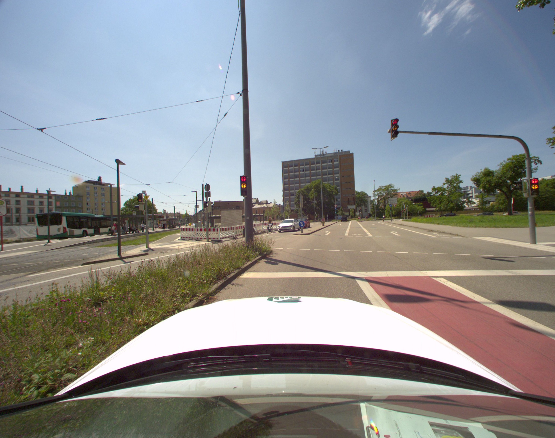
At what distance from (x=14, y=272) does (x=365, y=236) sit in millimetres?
18104

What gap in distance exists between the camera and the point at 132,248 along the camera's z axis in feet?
45.7

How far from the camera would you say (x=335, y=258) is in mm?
7773

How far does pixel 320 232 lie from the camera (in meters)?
20.5

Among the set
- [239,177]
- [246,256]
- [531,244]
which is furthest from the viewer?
[531,244]

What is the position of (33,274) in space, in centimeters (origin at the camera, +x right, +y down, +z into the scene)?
(-863, 194, 721)

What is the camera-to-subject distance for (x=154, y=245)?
1526cm

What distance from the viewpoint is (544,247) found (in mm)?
9073

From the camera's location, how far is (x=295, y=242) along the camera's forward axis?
43.7 ft

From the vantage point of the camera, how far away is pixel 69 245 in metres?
16.7

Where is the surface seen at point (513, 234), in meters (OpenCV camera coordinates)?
(14.88, 1.09, 13.34)

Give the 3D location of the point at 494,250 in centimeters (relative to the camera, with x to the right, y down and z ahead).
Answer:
(913, 137, 888)

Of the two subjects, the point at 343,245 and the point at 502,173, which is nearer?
the point at 343,245

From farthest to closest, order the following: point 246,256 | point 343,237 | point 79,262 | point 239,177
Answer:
point 343,237 > point 79,262 > point 239,177 > point 246,256

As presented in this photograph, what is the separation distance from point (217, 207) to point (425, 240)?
188 feet

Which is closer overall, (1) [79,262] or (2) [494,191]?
(1) [79,262]

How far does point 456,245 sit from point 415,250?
10.2 ft

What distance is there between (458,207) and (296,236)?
84135mm

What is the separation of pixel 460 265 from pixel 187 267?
7.55m

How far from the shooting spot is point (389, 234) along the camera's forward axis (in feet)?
57.4

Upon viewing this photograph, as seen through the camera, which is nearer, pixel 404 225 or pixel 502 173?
pixel 404 225

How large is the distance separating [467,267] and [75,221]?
36.4 meters

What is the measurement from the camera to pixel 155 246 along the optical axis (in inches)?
552
